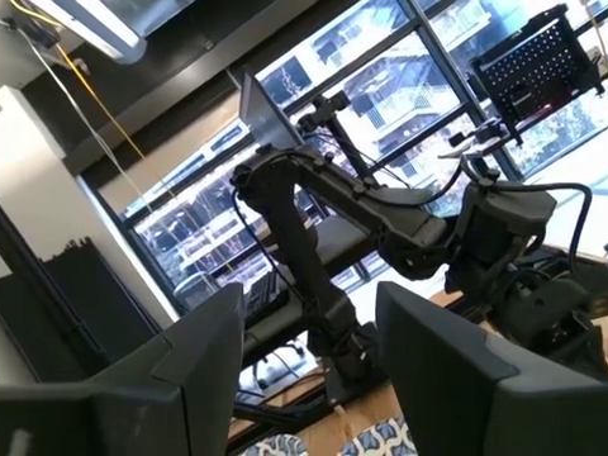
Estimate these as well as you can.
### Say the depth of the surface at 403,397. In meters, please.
0.09m

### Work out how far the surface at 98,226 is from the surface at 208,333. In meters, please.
3.69m

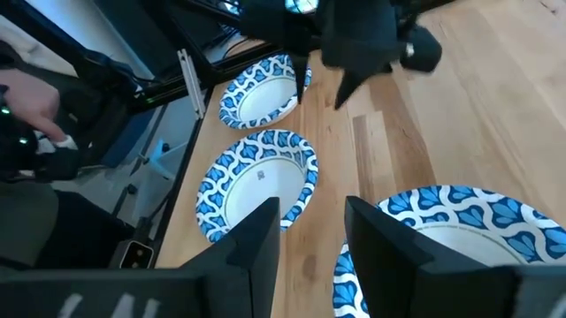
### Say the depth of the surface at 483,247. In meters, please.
0.26m

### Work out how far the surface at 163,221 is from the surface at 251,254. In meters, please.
0.46m

